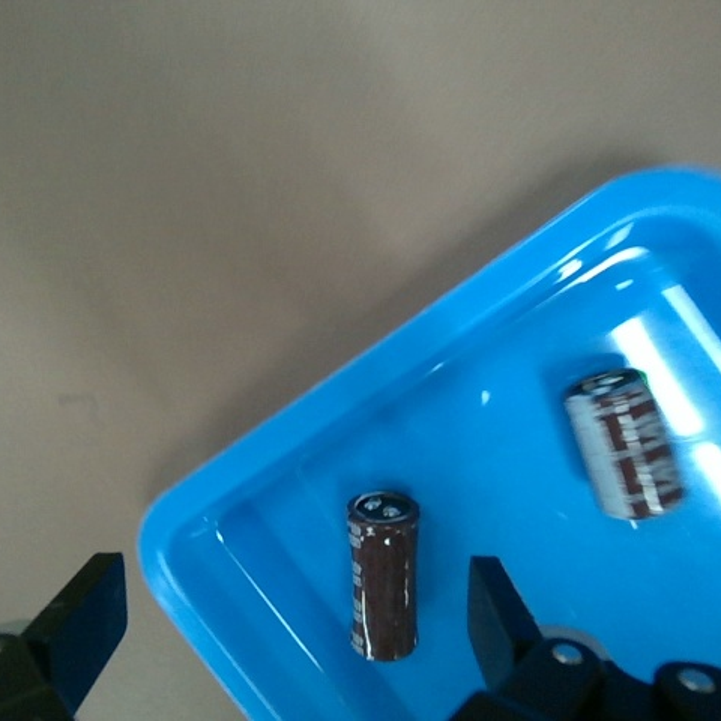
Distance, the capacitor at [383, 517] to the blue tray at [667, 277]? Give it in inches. 5.3in
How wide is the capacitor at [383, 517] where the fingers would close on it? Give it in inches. 1.0in
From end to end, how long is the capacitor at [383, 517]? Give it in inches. 2.6in
